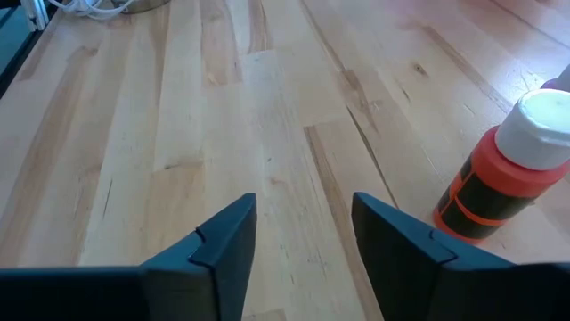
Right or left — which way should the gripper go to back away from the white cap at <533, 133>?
Left.
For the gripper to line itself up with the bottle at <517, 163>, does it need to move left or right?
Right.
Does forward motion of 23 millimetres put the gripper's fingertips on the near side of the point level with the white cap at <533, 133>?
No.
